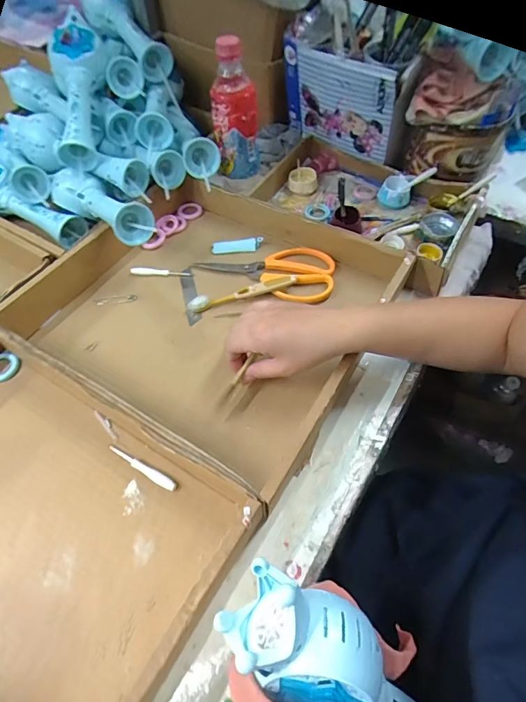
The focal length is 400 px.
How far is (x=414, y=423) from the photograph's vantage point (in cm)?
117.2

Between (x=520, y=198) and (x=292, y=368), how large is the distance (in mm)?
506

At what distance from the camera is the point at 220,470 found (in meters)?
0.34

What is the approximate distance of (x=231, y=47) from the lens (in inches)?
18.14

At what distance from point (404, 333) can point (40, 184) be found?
1.734 ft

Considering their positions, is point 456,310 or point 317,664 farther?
point 456,310

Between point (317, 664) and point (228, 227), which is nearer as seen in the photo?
point (317, 664)

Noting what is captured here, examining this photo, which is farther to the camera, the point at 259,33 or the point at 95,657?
the point at 259,33

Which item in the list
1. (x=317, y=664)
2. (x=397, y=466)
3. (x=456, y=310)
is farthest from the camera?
(x=397, y=466)

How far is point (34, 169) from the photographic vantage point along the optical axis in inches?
21.34

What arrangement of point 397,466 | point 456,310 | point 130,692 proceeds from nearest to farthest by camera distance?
point 130,692, point 456,310, point 397,466

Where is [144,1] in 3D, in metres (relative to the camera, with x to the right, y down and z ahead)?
(-0.177, -0.520, 0.590)

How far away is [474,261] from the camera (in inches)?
21.83

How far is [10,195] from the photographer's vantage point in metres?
0.56

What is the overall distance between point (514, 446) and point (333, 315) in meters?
0.95

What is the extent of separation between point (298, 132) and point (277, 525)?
0.60 m

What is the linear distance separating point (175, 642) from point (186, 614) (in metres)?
0.02

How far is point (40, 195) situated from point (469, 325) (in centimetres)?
56.7

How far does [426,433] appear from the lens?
1.16m

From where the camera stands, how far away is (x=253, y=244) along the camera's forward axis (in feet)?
1.84

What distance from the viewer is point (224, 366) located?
44.3 centimetres

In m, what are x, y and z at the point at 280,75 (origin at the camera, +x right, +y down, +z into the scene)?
(0.025, -0.405, 0.585)

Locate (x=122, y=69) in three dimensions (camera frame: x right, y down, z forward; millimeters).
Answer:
(-204, -409, 577)
